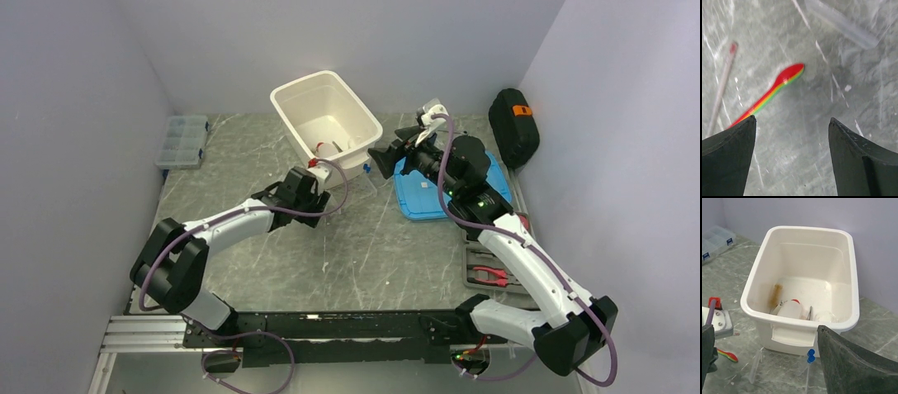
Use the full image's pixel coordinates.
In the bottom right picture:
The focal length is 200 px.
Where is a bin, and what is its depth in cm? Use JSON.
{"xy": [751, 294], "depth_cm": 42.6}
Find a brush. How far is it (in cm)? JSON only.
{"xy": [775, 295], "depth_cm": 58.8}
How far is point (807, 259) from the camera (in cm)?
61.2
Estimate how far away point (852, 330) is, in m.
0.550
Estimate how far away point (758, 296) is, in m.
0.470
